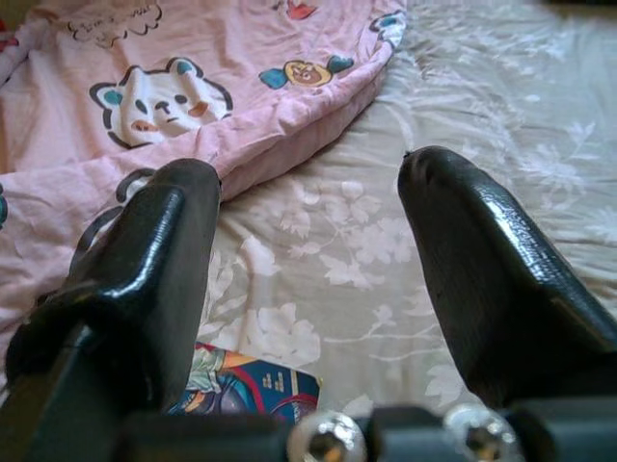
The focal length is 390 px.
The camera is separated from the book near [246, 390] by 34 cm.
Looking through the camera, the point at [190, 197] is about 7 cm away.
Seen from the camera, the point at [351, 316] lies at a depth of 40 cm.
The distance separating the point at [344, 82] and the book near [246, 390] is roughly 41 cm.
Seen from the camera, the point at [504, 15] lies at a depth of 82 cm.
The distance between the lens and the point at [324, 172] is 52 cm.
The point at [326, 31] lies at roughly 70 cm from the camera.
